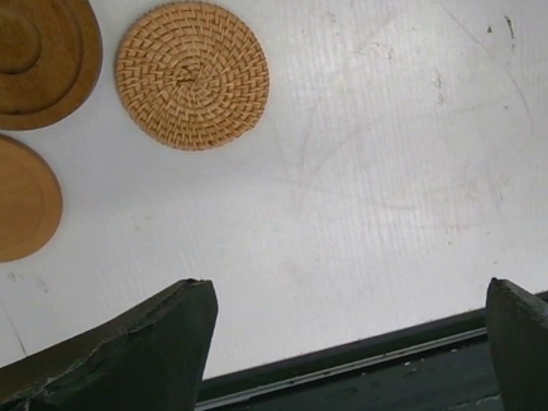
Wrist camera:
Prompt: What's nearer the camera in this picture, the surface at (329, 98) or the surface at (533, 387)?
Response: the surface at (533, 387)

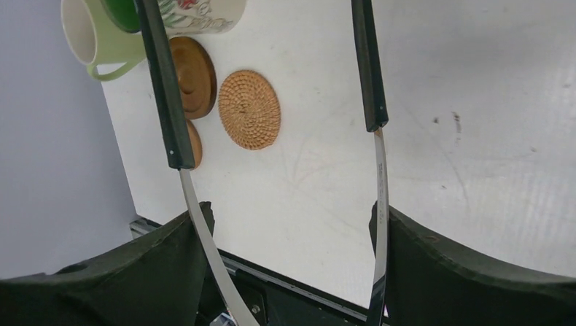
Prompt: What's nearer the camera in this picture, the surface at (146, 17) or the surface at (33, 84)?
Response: the surface at (146, 17)

